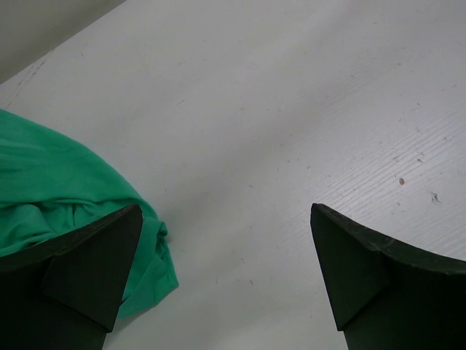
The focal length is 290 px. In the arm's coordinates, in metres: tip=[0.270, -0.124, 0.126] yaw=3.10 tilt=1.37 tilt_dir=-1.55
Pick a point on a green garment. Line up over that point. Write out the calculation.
Green garment: at (57, 186)
Spot straight below the gripper: (267, 254)
Gap right in the image ≈ -0.237 m
Gap up in the image ≈ 0.087 m
Image right, in the arm's axes = (cos(yaw), sin(yaw)) = (cos(3.10), sin(3.10)) = (-0.999, 0.042)
Image up, in the arm's axes = (-sin(yaw), cos(yaw)) = (-0.042, -0.999)
Move = gap right * image right + gap up * image up = -0.237 * (-0.999, 0.042) + 0.087 * (-0.042, -0.999) = (0.233, -0.097) m
New position = tip + move = (0.270, -0.124) + (0.233, -0.097) = (0.503, -0.221) m
Length of the move = sqrt(0.233^2 + (-0.097)^2) = 0.252 m
Lined up already (within 0.02 m)? 0.252 >= 0.02, so no
